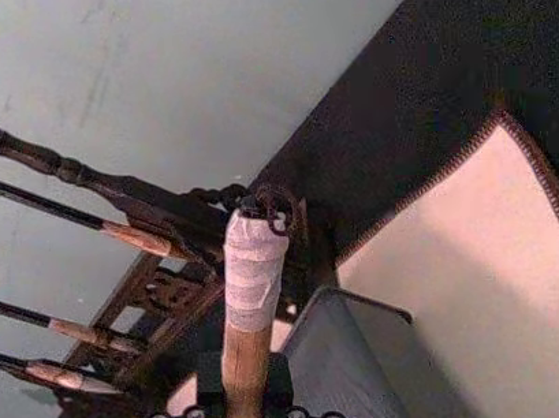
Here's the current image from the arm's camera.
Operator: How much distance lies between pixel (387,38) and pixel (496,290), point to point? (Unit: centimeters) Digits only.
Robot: 20.6
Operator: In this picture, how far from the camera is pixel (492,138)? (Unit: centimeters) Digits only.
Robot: 24.9
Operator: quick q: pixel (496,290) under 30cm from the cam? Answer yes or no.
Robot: yes
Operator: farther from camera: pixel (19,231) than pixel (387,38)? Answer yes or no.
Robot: yes
